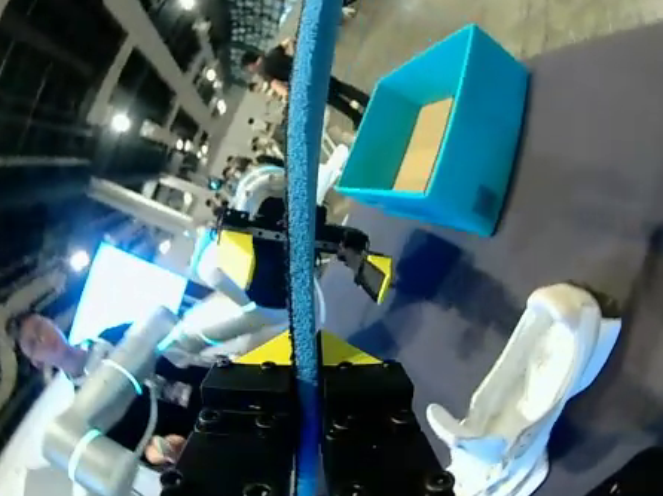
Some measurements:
Q1. Give me the range from the camera to the spot at pixel <534, 104>. Answer in mm. Roughly is fine.
A1. 385mm

Q2. Looking at this photo, what's the depth of the spot at pixel <88, 34>? Answer in mm. Roughly is fine.
A2. 3149mm

Q3. The spot at pixel <357, 297> to the spot at pixel <534, 104>, how far? Answer in mm. Roughly is fine.
A3. 559mm

Q4. For the spot at pixel <357, 297> and the spot at pixel <366, 18>, which is farther from the camera?
A4. the spot at pixel <366, 18>

Q5. Guess how far the spot at pixel <540, 34> is from the lens. Answer in mm. Roughly is fine.
A5. 1199mm

Q6. camera to the spot at pixel <375, 159> distance pls
Answer in mm. Roughly is fine.
A6. 722mm

Q7. Checking: how far is the spot at pixel <64, 232> from my camera right now? Answer in mm. Roughly is fine.
A7. 4811mm

Q8. how far between the spot at pixel <540, 34> and the spot at pixel <64, 232>
Answer in mm. Roughly is fine.
A8. 7799mm

